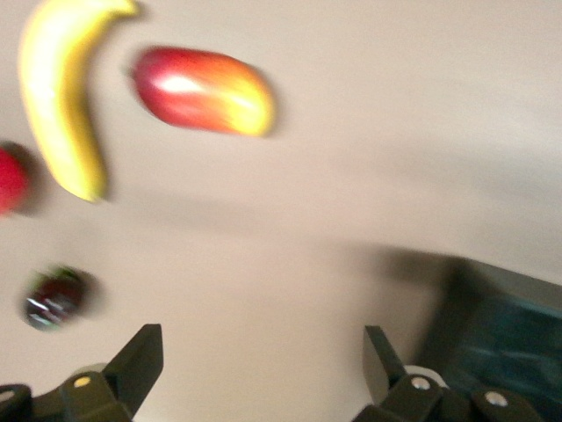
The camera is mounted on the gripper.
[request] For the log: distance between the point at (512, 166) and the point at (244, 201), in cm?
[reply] 24.2 cm
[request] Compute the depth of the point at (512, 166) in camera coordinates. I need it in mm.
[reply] 291 mm
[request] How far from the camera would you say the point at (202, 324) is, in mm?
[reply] 380 mm
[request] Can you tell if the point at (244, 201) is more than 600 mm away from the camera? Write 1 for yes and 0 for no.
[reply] 0
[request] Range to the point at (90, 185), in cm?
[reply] 33.0 cm
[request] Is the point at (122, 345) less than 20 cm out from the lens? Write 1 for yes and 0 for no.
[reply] 0
